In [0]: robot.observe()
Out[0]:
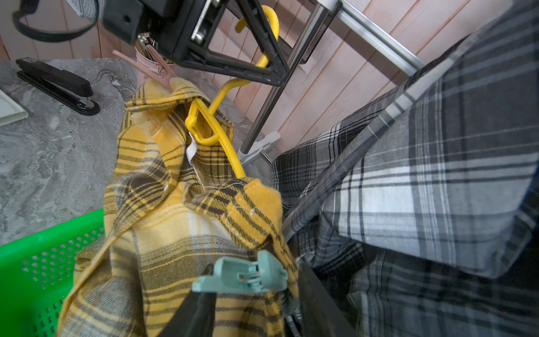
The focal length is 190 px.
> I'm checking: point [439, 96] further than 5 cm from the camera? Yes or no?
Yes.
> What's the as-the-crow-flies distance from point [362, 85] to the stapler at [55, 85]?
72.0 cm.
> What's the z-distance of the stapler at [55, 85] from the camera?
41.2 cm.
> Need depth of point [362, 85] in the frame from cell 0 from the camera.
49.1 cm.
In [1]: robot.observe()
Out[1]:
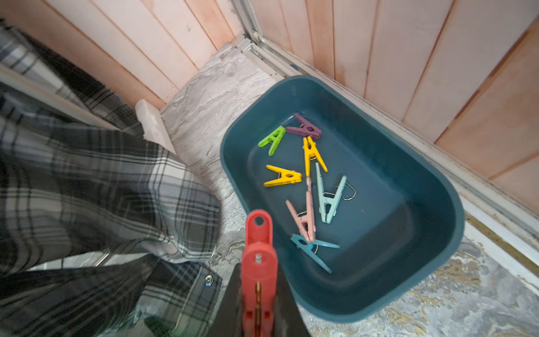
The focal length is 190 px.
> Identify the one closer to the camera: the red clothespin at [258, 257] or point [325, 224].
The red clothespin at [258, 257].
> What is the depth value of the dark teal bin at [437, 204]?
17.2 cm.
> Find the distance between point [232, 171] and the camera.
26.1 cm.
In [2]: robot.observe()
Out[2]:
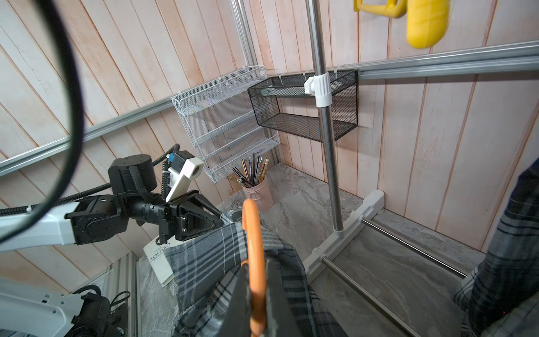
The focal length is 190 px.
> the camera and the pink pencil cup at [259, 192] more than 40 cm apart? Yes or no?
Yes.
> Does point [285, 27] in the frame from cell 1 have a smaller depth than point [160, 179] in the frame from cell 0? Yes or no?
No.
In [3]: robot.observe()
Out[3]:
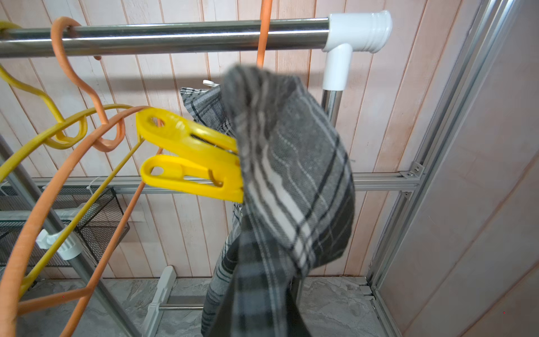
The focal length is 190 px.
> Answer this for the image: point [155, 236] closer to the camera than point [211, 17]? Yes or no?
No.
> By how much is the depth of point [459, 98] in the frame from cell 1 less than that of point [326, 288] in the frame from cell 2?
24.6 cm.
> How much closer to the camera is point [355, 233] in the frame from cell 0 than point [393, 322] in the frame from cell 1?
5.8 cm.
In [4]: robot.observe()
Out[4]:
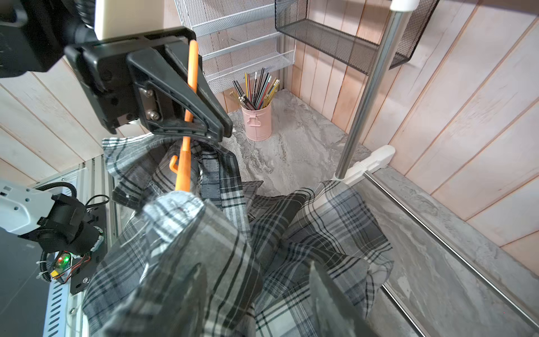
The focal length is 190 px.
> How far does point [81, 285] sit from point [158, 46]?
51.6 cm.
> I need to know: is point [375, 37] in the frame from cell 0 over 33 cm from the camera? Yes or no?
Yes.
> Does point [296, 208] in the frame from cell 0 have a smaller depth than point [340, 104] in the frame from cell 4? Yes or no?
Yes.
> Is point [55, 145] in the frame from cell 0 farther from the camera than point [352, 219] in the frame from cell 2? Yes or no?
No.
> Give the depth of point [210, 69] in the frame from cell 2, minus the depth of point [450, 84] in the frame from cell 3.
36.8 cm.
